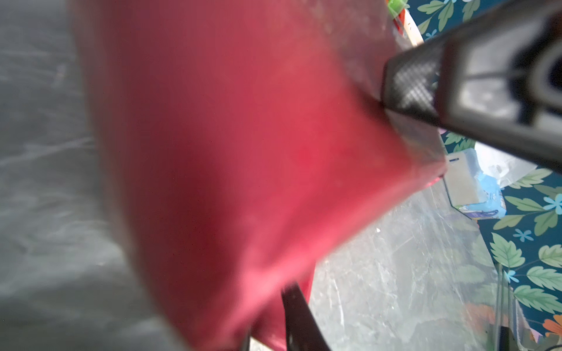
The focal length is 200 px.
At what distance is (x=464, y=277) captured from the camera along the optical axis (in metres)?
0.304

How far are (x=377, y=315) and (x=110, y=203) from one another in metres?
0.190

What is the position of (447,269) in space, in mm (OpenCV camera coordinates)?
(244, 119, 270)

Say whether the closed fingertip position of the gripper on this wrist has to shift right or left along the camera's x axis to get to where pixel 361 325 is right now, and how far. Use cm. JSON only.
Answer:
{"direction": "right", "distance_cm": 6.6}

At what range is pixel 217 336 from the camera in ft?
0.229

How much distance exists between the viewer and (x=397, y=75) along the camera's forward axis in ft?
0.205

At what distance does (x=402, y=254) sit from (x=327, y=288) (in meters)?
0.124

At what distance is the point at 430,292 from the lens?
0.727 ft

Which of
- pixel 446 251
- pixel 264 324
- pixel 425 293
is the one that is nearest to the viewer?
pixel 264 324

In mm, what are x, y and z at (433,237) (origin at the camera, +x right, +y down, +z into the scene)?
(226, 78, 271)

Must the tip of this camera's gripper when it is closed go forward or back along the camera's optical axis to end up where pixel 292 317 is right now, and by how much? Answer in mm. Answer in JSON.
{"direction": "back", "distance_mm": 25}

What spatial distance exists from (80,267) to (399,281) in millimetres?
234

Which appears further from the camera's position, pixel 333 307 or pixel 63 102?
pixel 333 307

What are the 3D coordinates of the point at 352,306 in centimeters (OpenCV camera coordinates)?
(5.9, 8.7, 14.0)

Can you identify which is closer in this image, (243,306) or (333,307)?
(243,306)

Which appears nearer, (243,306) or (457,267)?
(243,306)

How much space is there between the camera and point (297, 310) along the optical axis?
0.071 m

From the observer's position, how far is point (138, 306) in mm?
73

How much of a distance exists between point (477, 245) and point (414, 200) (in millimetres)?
286

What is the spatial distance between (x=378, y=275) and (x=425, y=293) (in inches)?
3.77

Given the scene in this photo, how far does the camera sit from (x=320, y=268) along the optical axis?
0.431ft

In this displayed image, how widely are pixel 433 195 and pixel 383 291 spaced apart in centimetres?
24.0

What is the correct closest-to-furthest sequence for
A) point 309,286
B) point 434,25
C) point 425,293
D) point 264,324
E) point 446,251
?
point 264,324
point 309,286
point 425,293
point 446,251
point 434,25

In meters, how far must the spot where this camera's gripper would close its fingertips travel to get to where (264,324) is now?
0.016

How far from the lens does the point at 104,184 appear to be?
0.254 ft

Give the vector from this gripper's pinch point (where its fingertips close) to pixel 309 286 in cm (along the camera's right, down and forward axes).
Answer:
(2.5, 1.2, 2.6)

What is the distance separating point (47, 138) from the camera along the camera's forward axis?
0.234ft
